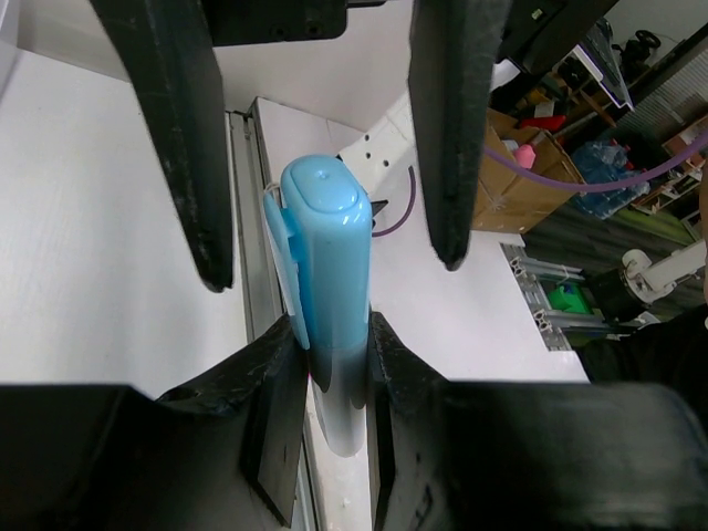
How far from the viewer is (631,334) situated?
94.8 centimetres

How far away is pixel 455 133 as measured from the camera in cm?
8.7

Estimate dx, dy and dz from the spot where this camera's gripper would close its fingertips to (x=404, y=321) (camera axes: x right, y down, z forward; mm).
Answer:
(79, 59, 483)

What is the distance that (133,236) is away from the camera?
47.6cm

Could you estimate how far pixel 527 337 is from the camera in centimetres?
78.0

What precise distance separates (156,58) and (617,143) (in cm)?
455.4

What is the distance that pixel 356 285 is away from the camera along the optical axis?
0.309 feet

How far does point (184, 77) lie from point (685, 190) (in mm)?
5629

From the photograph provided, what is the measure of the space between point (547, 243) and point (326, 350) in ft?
10.401

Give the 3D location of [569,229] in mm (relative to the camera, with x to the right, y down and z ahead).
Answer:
(1661, -309, 3338)

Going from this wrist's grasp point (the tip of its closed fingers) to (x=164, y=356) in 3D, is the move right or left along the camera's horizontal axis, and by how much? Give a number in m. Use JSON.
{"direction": "left", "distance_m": 0.180}

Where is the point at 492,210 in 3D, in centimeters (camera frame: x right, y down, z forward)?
(26.4, -11.2, 82.5)

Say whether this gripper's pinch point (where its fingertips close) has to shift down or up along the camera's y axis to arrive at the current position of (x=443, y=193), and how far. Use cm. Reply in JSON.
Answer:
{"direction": "up", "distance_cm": 3.3}

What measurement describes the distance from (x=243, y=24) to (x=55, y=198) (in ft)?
1.414

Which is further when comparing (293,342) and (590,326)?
(590,326)

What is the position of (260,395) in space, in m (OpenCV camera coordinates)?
(-0.017, 0.022, 0.077)

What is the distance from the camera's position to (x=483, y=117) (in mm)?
87

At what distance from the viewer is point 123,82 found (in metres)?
0.588

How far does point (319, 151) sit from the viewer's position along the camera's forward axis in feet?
2.385

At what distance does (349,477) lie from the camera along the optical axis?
456 mm

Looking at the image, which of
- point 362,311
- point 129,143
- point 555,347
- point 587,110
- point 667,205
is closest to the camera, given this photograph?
point 362,311

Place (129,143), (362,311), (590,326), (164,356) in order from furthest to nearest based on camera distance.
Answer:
1. (590,326)
2. (129,143)
3. (164,356)
4. (362,311)

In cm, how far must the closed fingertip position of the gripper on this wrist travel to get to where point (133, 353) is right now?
33.7

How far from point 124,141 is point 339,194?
55.6 cm

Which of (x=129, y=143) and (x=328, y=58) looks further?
(x=328, y=58)

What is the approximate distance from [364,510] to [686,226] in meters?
6.399

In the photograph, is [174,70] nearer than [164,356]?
Yes
